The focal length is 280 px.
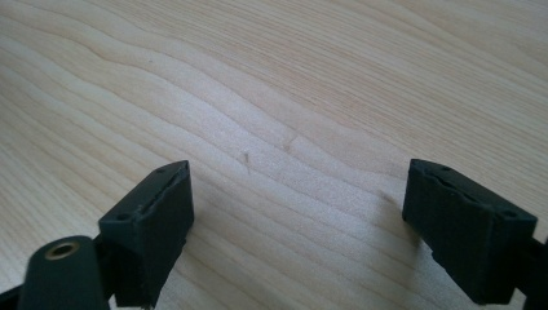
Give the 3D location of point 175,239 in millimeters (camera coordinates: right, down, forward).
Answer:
(-27, 23, 76)

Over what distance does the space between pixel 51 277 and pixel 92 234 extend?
2.20 inches

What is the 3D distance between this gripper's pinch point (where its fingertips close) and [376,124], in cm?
4.2

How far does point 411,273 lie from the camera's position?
93 millimetres

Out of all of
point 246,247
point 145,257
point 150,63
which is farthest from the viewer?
point 150,63

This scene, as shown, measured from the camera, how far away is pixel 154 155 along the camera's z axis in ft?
0.377

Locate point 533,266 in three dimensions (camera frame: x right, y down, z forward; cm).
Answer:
(5.1, 2.2, 5.5)

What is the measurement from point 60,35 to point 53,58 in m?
0.019

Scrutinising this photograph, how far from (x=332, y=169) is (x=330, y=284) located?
4.2 centimetres

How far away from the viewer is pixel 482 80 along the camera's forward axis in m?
0.135

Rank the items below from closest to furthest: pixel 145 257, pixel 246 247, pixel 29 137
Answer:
pixel 145 257, pixel 246 247, pixel 29 137

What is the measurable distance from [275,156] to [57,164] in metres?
0.088

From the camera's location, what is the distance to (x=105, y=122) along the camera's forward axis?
12.3cm

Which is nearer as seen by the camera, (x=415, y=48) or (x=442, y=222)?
(x=442, y=222)

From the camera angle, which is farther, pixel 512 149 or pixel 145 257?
pixel 512 149

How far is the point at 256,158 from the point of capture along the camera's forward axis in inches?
4.50

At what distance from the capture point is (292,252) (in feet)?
0.317

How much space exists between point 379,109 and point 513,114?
0.198 feet

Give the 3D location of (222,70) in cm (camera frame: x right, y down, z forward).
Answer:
(-2.5, -4.2, 13.8)

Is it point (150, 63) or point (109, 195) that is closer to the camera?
point (109, 195)

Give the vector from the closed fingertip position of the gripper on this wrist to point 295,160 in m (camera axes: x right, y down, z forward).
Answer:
(0.000, -0.004, 0.001)

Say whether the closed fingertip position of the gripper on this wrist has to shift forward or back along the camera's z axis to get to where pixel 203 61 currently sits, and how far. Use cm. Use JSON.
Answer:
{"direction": "forward", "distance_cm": 2.9}

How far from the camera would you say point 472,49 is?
0.480 feet

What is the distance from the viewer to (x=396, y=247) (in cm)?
9.7

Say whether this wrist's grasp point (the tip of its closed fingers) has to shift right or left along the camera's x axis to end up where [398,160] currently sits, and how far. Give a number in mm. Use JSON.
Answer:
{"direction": "right", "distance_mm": 42}

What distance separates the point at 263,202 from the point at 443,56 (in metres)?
0.121

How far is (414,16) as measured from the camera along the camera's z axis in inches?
6.32
